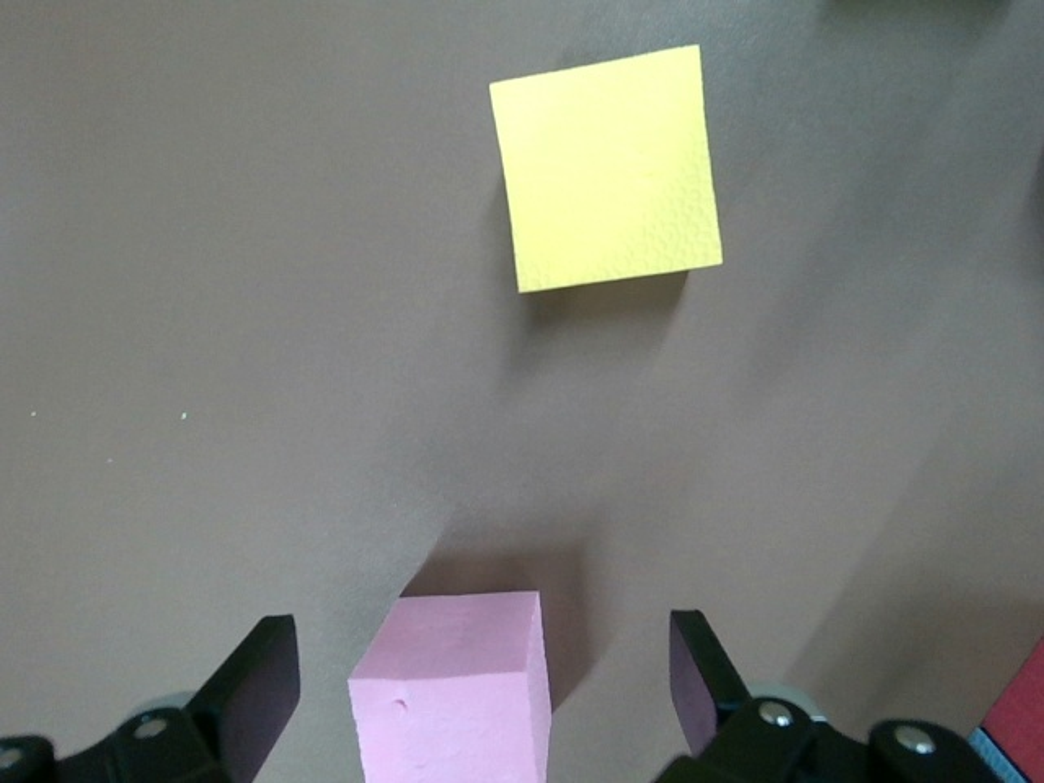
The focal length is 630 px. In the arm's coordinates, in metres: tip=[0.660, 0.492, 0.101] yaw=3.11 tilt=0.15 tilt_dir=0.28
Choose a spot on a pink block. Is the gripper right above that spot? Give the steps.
Pink block: at (451, 700)
Where the gripper would land: (531, 498)
Gap right in the picture ≈ -0.020 m
Gap up in the picture ≈ -0.053 m
Picture right, in the arm's axes = (cos(yaw), sin(yaw)) = (cos(3.11), sin(3.11)) = (-1.000, 0.032)
Picture up, in the arm's axes = (-sin(yaw), cos(yaw)) = (-0.032, -1.000)
Move = gap right · picture right + gap up · picture up = -0.020 · (-1.000, 0.032) + (-0.053) · (-0.032, -1.000) = (0.022, 0.052) m
Target = tip + move = (0.660, 0.492) + (0.022, 0.052) = (0.682, 0.544) m
Length of the move = √(0.022² + 0.052²) = 0.056 m
Lined up (within 0.02 m)? 0.056 ≥ 0.02, so no
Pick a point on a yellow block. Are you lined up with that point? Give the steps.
Yellow block: at (604, 142)
Where the gripper would land: (531, 498)
Gap right in the picture ≈ 0.030 m
Gap up in the picture ≈ 0.126 m
Picture right, in the arm's axes = (cos(yaw), sin(yaw)) = (cos(3.11), sin(3.11)) = (-1.000, 0.032)
Picture up, in the arm's axes = (-sin(yaw), cos(yaw)) = (-0.032, -1.000)
Move = gap right · picture right + gap up · picture up = 0.030 · (-1.000, 0.032) + 0.126 · (-0.032, -1.000) = (-0.034, -0.125) m
Target = tip + move = (0.660, 0.492) + (-0.034, -0.125) = (0.626, 0.367) m
Length of the move = √((-0.034)² + (-0.125)²) = 0.130 m
Lined up (within 0.02 m)? 0.130 ≥ 0.02, so no
